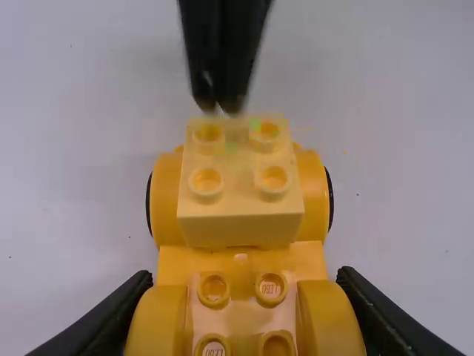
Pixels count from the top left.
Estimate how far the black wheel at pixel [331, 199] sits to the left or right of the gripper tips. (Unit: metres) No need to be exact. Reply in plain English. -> Compared with the fingertips, the black wheel at pixel [331, 199] sits off to the side by 0.03 m right.
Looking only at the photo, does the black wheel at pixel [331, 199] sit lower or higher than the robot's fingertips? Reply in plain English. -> The black wheel at pixel [331, 199] is higher in the photo.
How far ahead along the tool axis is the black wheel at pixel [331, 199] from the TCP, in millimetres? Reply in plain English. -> The gripper's remaining advance to be level with the black wheel at pixel [331, 199] is 14 mm.
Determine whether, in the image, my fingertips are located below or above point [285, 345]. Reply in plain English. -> The fingertips appear above point [285, 345] in the image.
